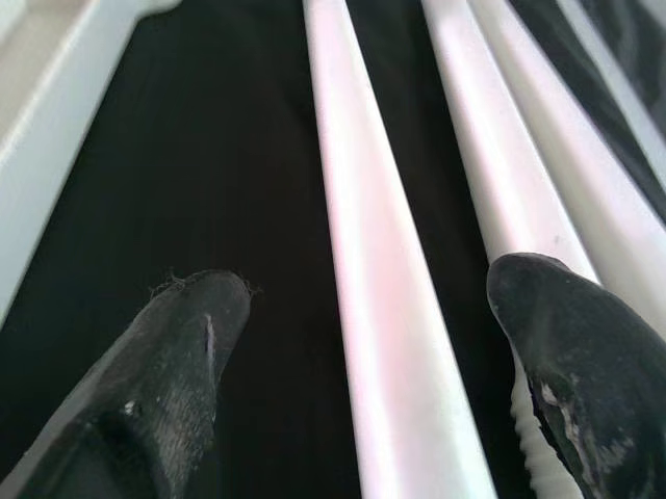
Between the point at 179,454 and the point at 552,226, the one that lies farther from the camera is the point at 552,226.
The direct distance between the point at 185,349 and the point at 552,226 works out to 12.9 cm.
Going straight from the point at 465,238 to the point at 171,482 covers 12.8 cm.
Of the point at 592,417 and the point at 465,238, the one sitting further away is the point at 465,238.
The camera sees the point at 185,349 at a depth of 6.8 cm.
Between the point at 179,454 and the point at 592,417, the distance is 6.1 cm.
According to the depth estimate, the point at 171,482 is 6.2 cm from the camera.
